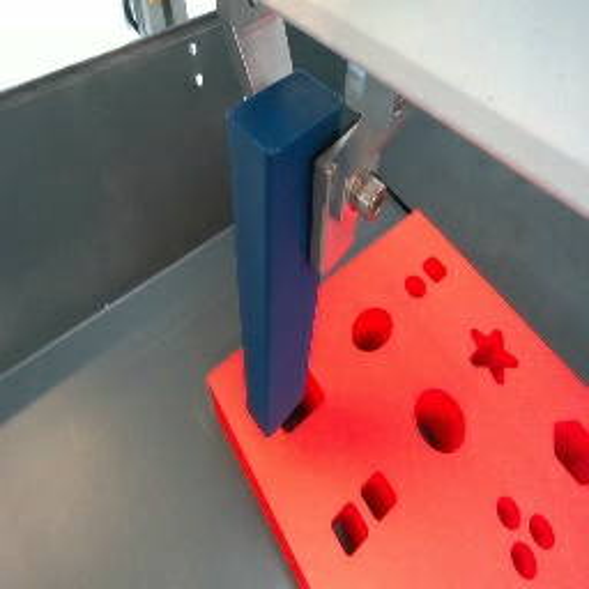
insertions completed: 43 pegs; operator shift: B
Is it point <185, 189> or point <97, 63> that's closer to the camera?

point <97, 63>

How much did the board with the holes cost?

I can't tell its cost from the photo.

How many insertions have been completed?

43 pegs have been inserted.

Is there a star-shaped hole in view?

Yes, there is.

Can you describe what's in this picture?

A metal gripper holds a long blue bar upright over a red board with holes of various shapes, inside a grey container.

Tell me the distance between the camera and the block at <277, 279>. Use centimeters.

roughly 13.9 cm

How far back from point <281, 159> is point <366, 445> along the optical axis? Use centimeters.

roughly 13.4 cm

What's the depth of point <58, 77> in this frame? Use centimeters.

roughly 25.5 cm

